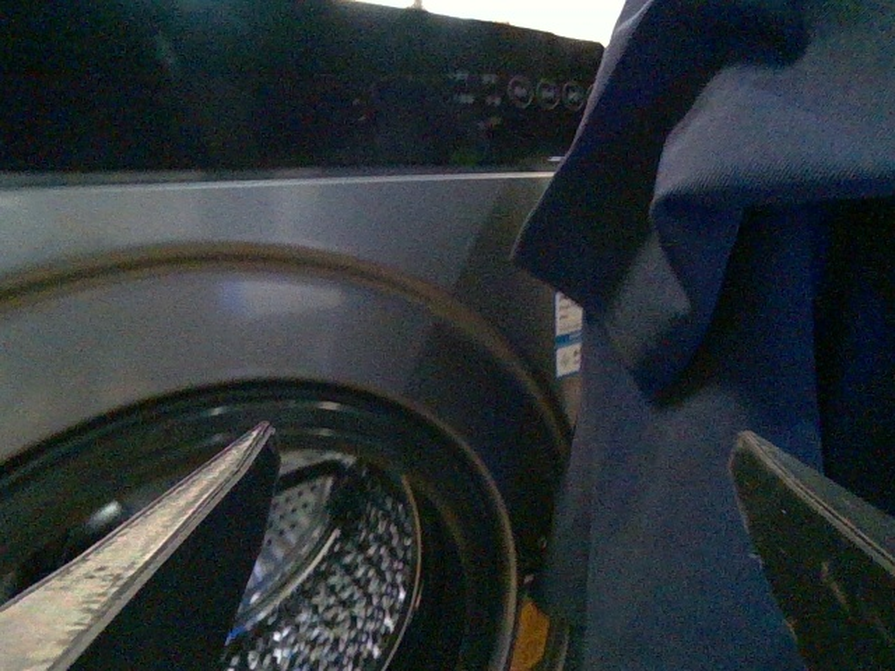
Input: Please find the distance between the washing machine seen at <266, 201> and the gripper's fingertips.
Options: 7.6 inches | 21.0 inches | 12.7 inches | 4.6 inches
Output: 7.6 inches
